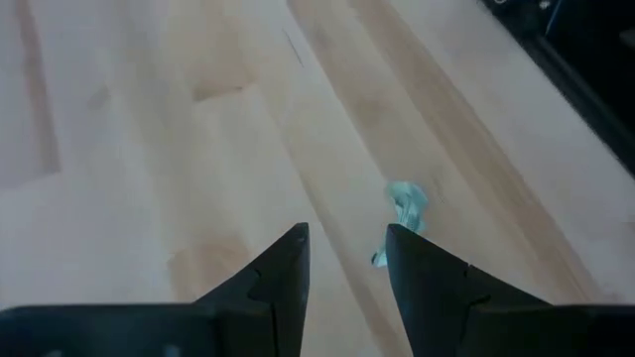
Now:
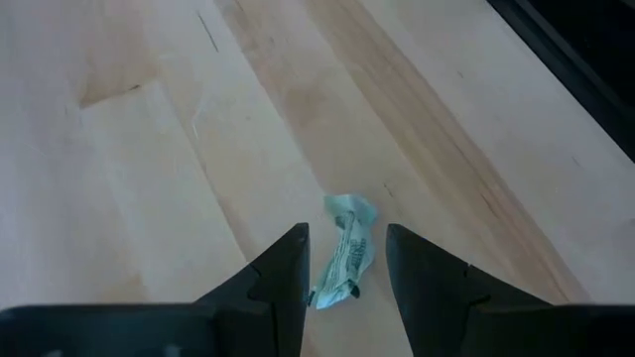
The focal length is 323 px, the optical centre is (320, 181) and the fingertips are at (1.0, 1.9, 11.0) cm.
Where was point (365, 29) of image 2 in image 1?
[417, 55]
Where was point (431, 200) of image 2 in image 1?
[468, 192]
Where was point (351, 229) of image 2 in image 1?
[409, 207]
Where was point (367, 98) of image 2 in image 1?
[419, 109]
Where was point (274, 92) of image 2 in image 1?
[346, 101]
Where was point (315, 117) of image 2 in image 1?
[378, 122]
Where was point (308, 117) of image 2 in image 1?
[372, 122]
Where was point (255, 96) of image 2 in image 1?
[331, 103]
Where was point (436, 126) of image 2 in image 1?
[472, 134]
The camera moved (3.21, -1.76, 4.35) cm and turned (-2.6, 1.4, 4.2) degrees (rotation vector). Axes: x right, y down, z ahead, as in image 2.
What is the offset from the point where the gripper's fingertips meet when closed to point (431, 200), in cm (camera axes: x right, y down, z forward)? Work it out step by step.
Same point in image 1: (468, 192)
Lens distortion: small
Corrected for the turn = (468, 192) rotated by (2.6, -1.4, -4.2) degrees = (458, 167)
Parallax in y = 167 − 200 = -33 px
Pixels from centre = 167 − 181 = -14 px
Depth = (focal length × move down − pixels from centre × move ahead) ÷ parallax = (323 × (-1.76) − (-14) × 4.35) ÷ (-33) = (-568.48 − (-60.9)) ÷ (-33) = -507.58 ÷ (-33) = 15.4 cm
Right of the camera = (x − centre x) × depth ÷ focal length = (431 − 320) × 15.4 ÷ 323 = 5.3 cm
Down from the camera = (y − centre y) × depth ÷ focal length = (200 − 181) × 15.4 ÷ 323 = 0.9 cm
From the fingertips = (right, down, depth) − fingertips = (5.3, 0.9, 15.4) − (1.0, 1.9, 11.0) = (4.3, -1.0, 4.4) cm
Would closing now pinch that exact spot? no
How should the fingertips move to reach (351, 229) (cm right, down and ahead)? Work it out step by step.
Same point in image 1: (409, 207)
Lens distortion: small
Corrected for the turn = (409, 207) rotated by (2.6, -1.4, -4.2) degrees = (401, 186)
Parallax in x = 401 − 351 = 50 px
Pixels from centre = 401 − 320 = 81 px
Depth = (focal length × move right − pixels from centre × move ahead) ÷ parallax = (323 × 3.21 − 81 × 4.35) ÷ 50 = (1036.83 − 352.35) ÷ 50 = 684.48 ÷ 50 = 13.7 cm
Right of the camera = (x − centre x) × depth ÷ focal length = (351 − 320) × 13.7 ÷ 323 = 1.3 cm
Down from the camera = (y − centre y) × depth ÷ focal length = (229 − 181) × 13.7 ÷ 323 = 2.0 cm
From the fingertips = (right, down, depth) − fingertips = (1.3, 2.0, 13.7) − (1.0, 1.9, 11.0) = (0.3, 0.1, 2.7) cm
Would closing now pinch that exact spot? no
